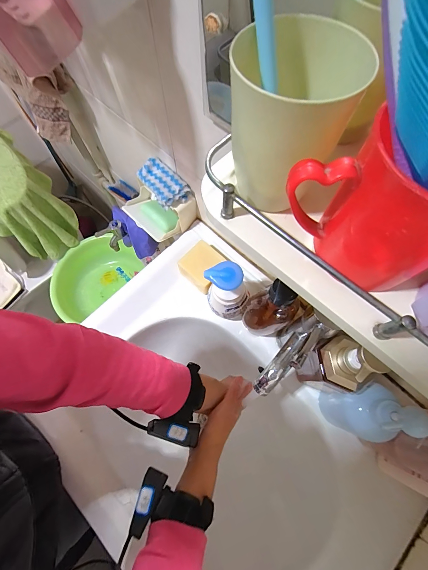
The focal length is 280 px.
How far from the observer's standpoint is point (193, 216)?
0.57 metres

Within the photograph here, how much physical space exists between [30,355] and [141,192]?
0.41 metres

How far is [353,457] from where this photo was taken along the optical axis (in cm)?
46.9

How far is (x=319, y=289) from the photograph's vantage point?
8.38 inches

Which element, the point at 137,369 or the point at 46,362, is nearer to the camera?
the point at 46,362

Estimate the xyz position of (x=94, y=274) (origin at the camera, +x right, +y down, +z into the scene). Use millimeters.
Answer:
(-427, -37, 990)

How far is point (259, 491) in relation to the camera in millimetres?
491

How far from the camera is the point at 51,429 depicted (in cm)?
45.4

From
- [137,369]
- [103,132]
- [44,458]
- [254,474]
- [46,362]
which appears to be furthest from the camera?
[103,132]

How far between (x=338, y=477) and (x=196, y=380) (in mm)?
302

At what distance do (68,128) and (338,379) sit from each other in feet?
2.36

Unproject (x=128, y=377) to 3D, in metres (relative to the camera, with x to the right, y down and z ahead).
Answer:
(-0.101, 0.110, 0.328)

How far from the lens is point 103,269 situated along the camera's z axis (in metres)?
1.00

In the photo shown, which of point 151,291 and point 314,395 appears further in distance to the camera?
point 151,291

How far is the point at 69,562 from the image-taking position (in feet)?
1.28

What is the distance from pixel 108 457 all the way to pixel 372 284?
0.50 metres

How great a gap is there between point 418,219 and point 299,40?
0.14 meters

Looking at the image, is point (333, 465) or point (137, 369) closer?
point (137, 369)

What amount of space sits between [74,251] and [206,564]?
888 mm

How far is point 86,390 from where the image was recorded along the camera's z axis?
11.67 inches

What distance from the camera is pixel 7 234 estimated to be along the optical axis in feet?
2.62

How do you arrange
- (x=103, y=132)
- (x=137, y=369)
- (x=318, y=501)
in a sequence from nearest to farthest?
(x=137, y=369), (x=318, y=501), (x=103, y=132)

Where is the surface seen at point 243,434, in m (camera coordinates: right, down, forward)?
(0.060, 0.299, 0.553)
